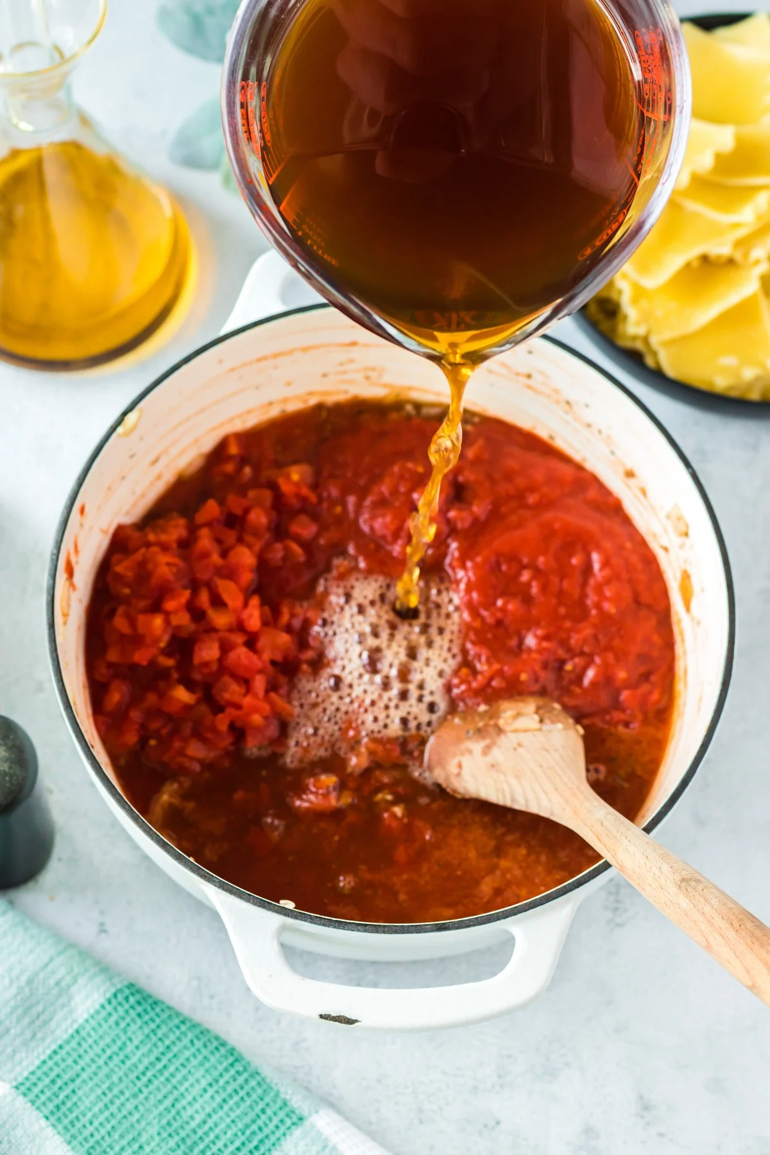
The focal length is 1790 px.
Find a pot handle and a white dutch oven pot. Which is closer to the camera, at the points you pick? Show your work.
Pot handle: at (390, 1001), depth ≈ 64.7 cm
White dutch oven pot: at (378, 369), depth ≈ 79.8 cm
Depths: 64.7 < 79.8
Closer to the camera: pot handle
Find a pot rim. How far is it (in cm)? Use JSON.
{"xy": [305, 915], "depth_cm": 63.5}
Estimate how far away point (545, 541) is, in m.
0.77
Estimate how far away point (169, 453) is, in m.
0.77
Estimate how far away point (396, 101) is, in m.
0.60
